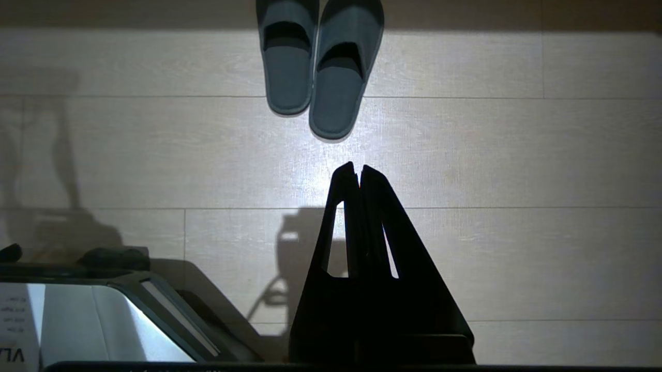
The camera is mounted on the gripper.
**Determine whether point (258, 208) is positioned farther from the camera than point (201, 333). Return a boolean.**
true

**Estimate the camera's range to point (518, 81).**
0.592 m

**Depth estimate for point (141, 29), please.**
0.583 m

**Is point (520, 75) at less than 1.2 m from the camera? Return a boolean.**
true

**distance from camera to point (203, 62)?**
0.584 m

